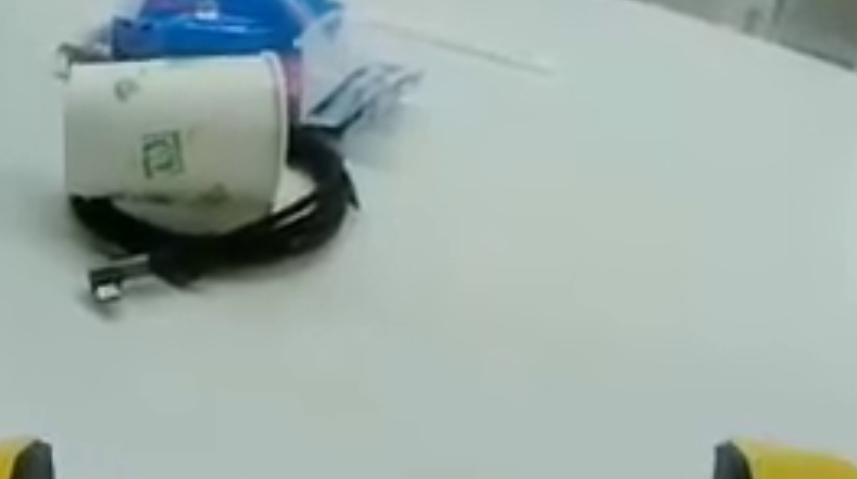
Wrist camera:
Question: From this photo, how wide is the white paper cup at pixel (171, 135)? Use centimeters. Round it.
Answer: 9 centimeters

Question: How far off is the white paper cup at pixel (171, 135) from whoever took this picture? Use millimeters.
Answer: 259 millimeters

